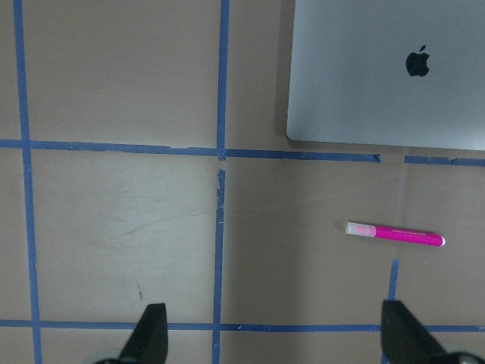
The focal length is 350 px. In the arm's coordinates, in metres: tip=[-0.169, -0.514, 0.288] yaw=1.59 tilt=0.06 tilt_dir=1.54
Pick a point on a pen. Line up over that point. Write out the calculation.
Pen: pixel (393, 233)
Where the gripper would land: (242, 201)
Error right in the picture ≈ 0.198 m
Error up in the picture ≈ -0.049 m
Picture right, in the arm's axes = (cos(yaw), sin(yaw)) = (cos(1.59), sin(1.59)) = (-0.019, 1.000)
Picture up, in the arm's axes = (-sin(yaw), cos(yaw)) = (-1.000, -0.019)
Move = error right × picture right + error up × picture up = 0.198 × (-0.019, 1.000) + (-0.049) × (-1.000, -0.019) = (0.045, 0.199) m
Target = tip + move = (-0.169, -0.514) + (0.045, 0.199) = (-0.124, -0.315) m
Length of the move = √(0.045² + 0.199²) = 0.204 m
Lined up before moving (within 0.02 m)? 0.204 ≥ 0.02, so no
